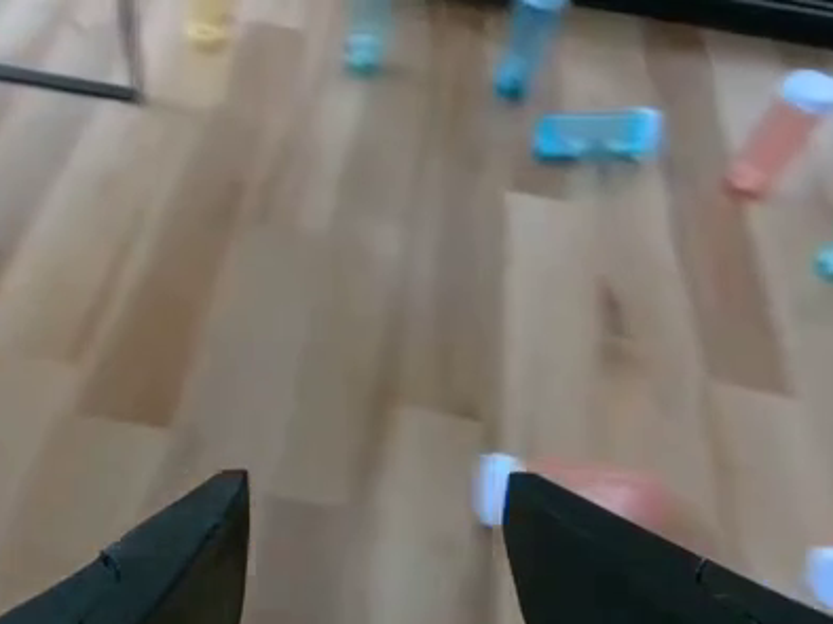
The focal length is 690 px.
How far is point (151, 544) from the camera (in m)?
0.077
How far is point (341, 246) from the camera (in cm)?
32.7
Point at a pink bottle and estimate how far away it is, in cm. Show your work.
Location: (810, 98)
Endpoints: (762, 116), (803, 150)
Size in pixels = √((803 − 762)² + (150 − 116)²) = 53 px
True size ≈ 2.7 cm
Depth = focal length × true size / size in pixels = 690 × 2.7 / 53 = 35.2 cm
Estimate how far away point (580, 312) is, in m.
0.319
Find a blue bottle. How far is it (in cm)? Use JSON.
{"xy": [527, 41], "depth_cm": 37.9}
